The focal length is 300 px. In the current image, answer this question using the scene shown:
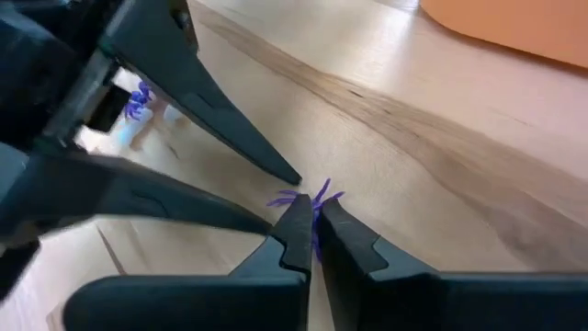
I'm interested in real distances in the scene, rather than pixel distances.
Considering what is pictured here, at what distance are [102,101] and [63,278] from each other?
0.297 feet

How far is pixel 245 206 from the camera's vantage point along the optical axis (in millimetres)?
125

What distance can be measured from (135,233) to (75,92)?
0.071 meters

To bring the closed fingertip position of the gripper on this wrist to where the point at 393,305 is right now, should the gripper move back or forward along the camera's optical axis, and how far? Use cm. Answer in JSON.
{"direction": "back", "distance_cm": 6.0}

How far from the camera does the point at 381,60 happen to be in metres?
0.127

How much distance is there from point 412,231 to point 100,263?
14.0cm

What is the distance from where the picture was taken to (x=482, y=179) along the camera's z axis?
0.098m

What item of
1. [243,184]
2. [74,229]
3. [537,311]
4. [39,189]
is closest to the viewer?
[537,311]

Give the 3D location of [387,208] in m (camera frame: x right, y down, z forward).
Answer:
(0.034, 0.016, 0.105)

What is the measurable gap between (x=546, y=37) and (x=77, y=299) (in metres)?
0.139

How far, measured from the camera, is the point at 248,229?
0.356ft

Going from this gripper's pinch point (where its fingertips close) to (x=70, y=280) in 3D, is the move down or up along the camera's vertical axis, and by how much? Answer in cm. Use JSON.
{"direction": "down", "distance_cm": 3.9}

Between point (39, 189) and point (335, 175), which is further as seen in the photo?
point (335, 175)

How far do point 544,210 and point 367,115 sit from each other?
2.54 inches

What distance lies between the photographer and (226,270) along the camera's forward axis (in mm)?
118

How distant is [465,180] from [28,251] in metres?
0.172

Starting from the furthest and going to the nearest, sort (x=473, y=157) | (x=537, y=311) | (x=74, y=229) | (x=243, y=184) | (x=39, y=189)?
1. (x=74, y=229)
2. (x=243, y=184)
3. (x=473, y=157)
4. (x=39, y=189)
5. (x=537, y=311)

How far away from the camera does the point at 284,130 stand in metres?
0.132

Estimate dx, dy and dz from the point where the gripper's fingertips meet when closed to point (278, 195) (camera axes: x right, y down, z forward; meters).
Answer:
(-0.015, -0.006, 0.013)

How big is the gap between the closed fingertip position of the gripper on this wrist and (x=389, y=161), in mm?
32

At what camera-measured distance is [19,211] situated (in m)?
0.079

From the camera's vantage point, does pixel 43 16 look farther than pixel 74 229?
No

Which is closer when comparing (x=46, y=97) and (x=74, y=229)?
(x=46, y=97)

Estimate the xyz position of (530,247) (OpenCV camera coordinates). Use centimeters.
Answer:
(7.1, 2.5, 8.7)

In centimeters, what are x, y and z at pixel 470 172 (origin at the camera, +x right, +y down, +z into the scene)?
(6.0, 0.3, 10.0)

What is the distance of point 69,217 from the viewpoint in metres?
0.087

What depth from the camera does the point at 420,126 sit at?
11.1 cm
